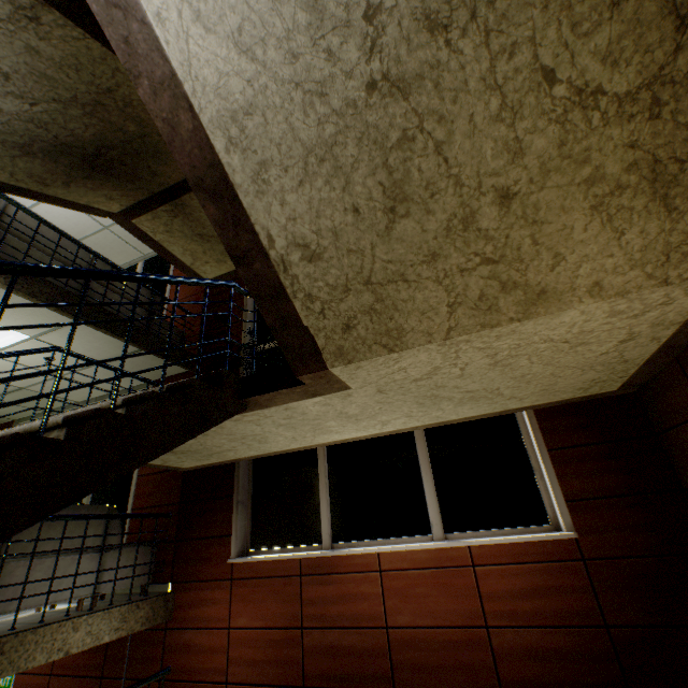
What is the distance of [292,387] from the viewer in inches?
103

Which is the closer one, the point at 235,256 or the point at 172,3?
the point at 172,3

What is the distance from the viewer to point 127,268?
880 cm

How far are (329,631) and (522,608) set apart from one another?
2036 mm

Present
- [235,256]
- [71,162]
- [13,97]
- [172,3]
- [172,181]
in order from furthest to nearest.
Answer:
1. [172,181]
2. [71,162]
3. [13,97]
4. [235,256]
5. [172,3]

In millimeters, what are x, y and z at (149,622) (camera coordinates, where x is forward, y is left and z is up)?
(4223, 2382, -3424)

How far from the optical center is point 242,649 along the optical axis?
404cm

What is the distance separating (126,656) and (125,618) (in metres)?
1.16

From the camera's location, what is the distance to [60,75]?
2.79 m

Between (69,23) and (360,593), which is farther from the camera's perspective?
(360,593)

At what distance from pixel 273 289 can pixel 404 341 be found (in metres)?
0.87

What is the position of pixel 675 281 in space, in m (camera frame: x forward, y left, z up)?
(1.77, -1.71, 0.32)

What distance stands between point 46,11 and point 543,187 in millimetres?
3368

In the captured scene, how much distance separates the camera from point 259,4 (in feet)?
4.63

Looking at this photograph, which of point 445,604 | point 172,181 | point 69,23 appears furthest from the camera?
point 172,181

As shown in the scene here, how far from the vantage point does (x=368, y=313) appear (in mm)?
2098

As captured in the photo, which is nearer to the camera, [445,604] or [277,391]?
[277,391]

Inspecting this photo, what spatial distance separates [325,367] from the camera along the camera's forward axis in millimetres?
2354

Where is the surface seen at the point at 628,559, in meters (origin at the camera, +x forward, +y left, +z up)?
(3.13, -2.59, -1.96)

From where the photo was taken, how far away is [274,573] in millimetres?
4250

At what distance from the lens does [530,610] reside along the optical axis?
10.6 feet

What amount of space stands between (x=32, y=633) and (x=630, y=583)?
18.0 ft

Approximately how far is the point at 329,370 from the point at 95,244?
8.28 metres
